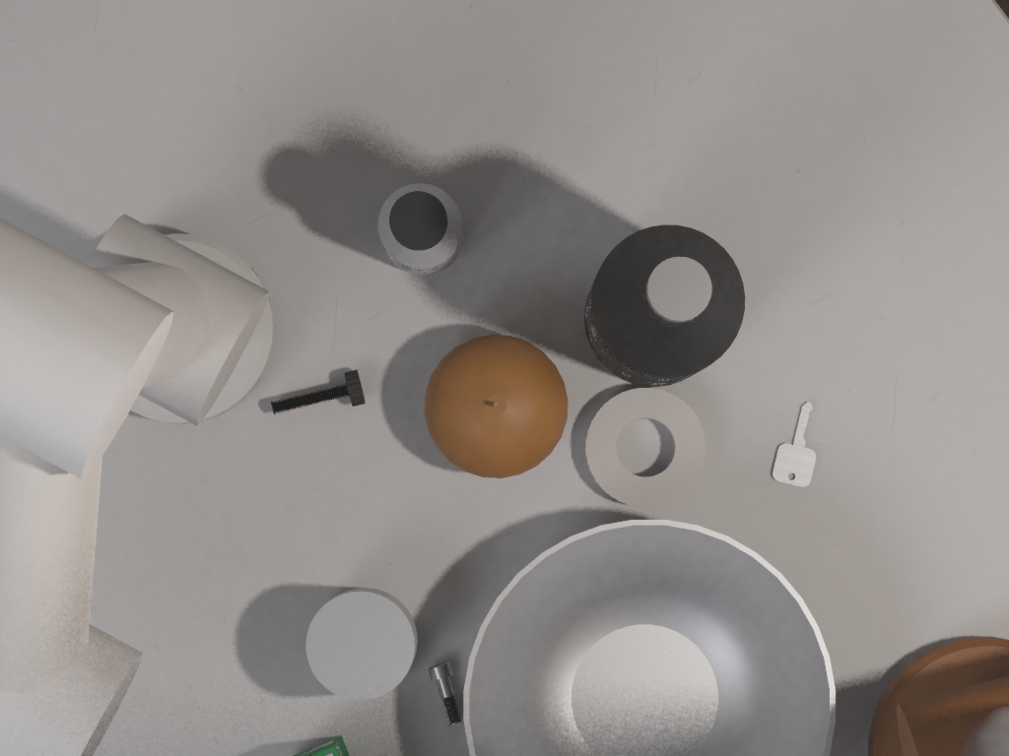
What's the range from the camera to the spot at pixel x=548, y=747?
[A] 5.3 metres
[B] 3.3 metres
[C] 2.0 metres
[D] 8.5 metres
[C] 2.0 metres

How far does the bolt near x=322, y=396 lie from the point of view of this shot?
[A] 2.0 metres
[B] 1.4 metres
[A] 2.0 metres

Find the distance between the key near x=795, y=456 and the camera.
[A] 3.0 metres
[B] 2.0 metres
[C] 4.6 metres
[B] 2.0 metres

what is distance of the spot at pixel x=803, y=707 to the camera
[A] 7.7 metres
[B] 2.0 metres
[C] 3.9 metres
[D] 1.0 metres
[B] 2.0 metres

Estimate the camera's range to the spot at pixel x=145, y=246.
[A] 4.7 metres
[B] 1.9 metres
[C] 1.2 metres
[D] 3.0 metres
[B] 1.9 metres

